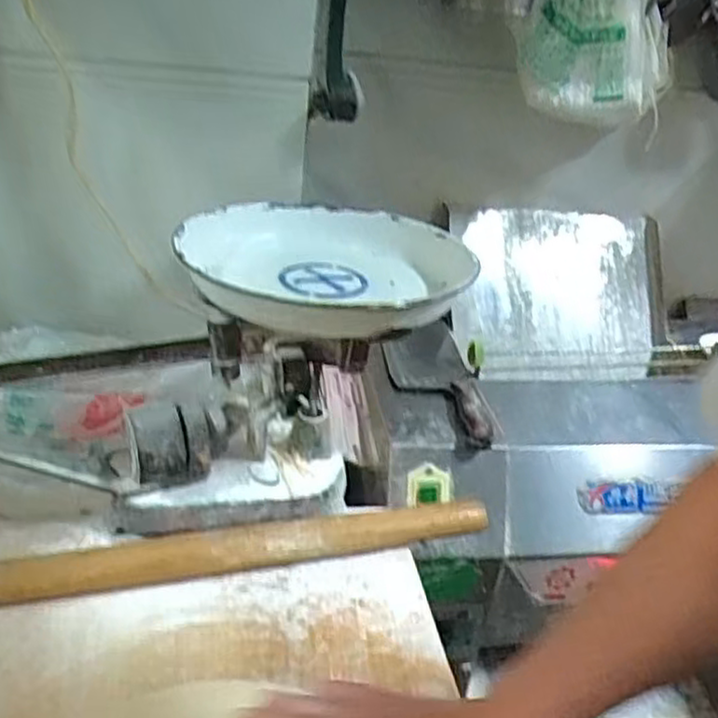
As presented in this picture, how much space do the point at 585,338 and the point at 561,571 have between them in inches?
14.97

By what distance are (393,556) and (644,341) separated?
58.2cm

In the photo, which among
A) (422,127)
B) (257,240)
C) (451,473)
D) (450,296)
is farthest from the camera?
(422,127)

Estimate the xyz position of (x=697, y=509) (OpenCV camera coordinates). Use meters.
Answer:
(0.201, 0.089, 0.428)

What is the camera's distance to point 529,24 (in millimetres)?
766

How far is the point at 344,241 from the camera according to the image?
721mm

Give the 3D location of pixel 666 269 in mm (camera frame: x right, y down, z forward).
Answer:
(493, -143, 1155)

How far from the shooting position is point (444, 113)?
93.6 cm

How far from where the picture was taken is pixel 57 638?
0.564m

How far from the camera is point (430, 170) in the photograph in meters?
1.002

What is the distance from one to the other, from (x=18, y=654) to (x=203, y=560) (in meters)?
0.153

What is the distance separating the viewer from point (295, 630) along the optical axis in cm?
59.7

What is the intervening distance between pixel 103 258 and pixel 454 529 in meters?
0.444

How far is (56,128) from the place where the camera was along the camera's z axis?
69.0 cm

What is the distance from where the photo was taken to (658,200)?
109.6 centimetres

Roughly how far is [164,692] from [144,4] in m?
0.603

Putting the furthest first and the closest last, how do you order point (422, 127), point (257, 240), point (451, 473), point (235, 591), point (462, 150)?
point (462, 150) > point (422, 127) > point (451, 473) > point (257, 240) > point (235, 591)

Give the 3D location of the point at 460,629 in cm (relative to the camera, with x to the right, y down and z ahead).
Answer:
(12.0, 32.0, 85.2)

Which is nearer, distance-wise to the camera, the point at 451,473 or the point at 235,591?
the point at 235,591

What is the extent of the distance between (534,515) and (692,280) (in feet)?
1.967

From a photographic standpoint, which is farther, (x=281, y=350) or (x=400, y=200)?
(x=400, y=200)

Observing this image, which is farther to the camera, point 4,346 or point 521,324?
point 521,324

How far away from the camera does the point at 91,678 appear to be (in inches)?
21.15
